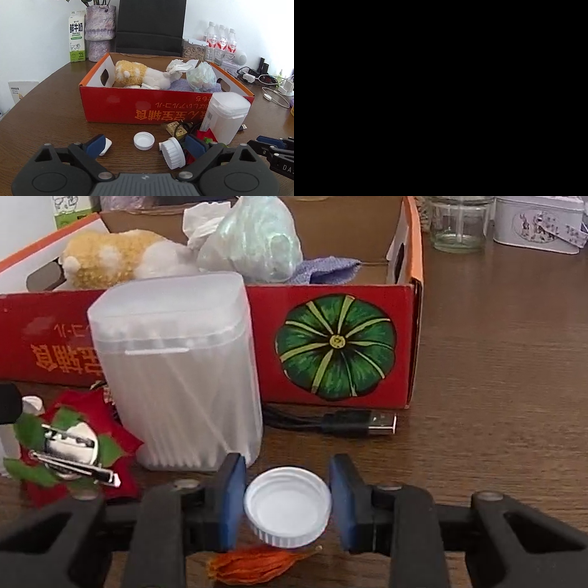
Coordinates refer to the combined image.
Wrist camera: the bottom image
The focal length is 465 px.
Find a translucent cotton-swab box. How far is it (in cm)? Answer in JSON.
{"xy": [178, 366], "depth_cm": 18.0}
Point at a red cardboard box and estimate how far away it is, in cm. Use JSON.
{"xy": [349, 341], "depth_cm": 22.3}
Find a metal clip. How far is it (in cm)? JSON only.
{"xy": [72, 447], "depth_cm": 18.2}
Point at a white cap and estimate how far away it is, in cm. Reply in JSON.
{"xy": [287, 507], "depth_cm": 12.3}
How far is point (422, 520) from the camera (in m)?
0.080
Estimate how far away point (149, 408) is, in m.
0.192
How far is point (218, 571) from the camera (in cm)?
15.2
